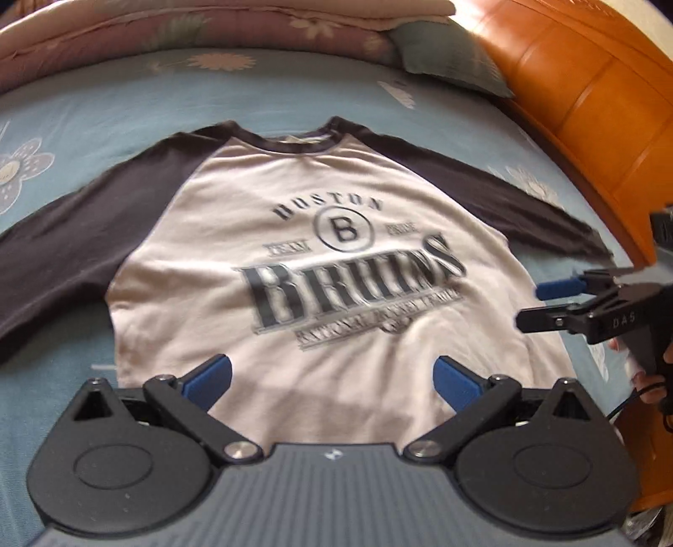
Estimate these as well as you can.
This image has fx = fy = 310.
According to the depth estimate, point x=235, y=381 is 0.200 metres from the camera.
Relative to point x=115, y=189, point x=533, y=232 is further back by 0.163 metres.
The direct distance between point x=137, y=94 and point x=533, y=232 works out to 0.696 metres.
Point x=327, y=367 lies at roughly 0.226 metres from the camera.
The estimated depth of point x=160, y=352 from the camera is 0.194 metres.
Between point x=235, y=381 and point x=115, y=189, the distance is 0.238 metres.
